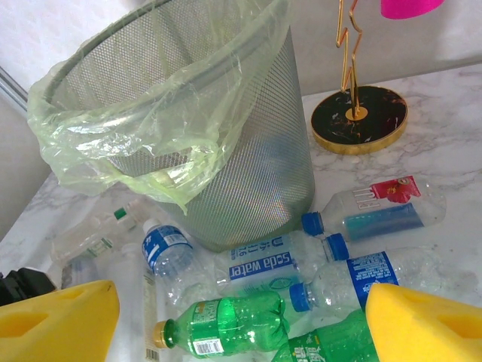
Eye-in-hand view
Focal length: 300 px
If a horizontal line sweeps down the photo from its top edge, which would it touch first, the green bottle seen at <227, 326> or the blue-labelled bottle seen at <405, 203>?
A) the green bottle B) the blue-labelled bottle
B)
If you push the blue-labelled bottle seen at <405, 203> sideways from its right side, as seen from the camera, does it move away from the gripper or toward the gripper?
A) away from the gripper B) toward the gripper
B)
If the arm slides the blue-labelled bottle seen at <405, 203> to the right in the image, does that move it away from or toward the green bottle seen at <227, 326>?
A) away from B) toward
A)
